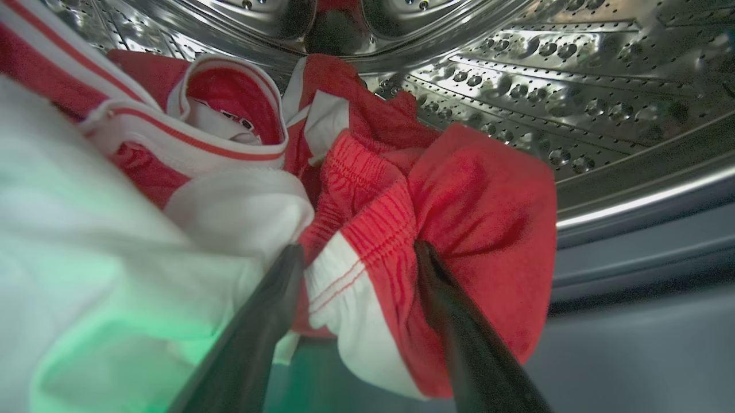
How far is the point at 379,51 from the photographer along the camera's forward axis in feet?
0.907

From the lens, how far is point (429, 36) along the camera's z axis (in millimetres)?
261

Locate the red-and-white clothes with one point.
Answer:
(471, 190)

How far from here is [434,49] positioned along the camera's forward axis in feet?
0.878

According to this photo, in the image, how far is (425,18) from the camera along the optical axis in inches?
9.79

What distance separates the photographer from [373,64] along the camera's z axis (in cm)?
28.4

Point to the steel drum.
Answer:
(574,69)
